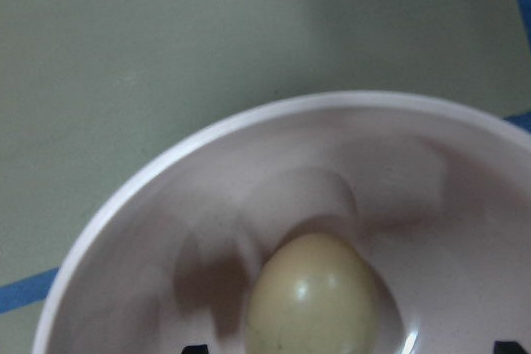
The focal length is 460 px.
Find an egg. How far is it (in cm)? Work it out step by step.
Pixel: (312, 310)
Opposite edges: (246, 324), (377, 324)
Apparent size = 377 − 246 = 131 px
Physical size ≈ 4.2 cm
Distance from the camera = focal length × physical size ÷ apparent size = 460 × 4.2 ÷ 131 = 14.7 cm
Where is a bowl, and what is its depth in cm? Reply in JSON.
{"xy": [490, 242], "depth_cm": 16.7}
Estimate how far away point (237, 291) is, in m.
0.168
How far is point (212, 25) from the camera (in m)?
0.163
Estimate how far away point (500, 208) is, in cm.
16.6
